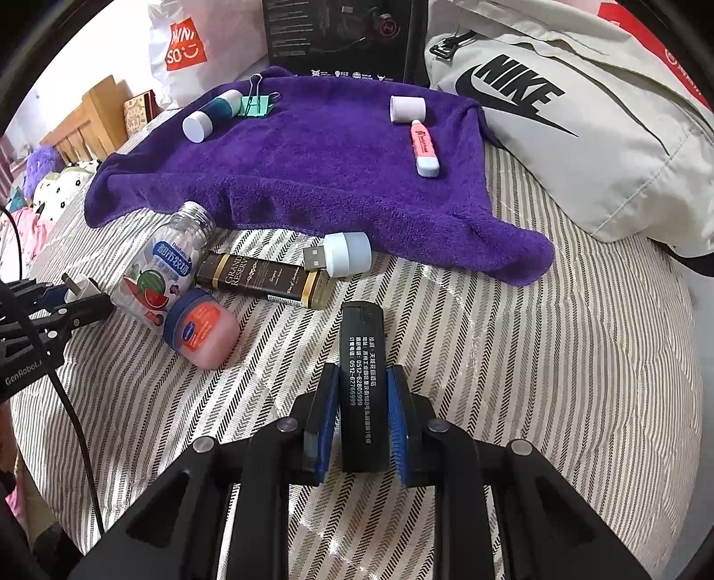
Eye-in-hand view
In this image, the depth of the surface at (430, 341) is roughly 135 mm.
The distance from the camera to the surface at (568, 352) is 132 mm.
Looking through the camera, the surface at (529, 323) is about 140 mm away.
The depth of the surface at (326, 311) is 142 mm.
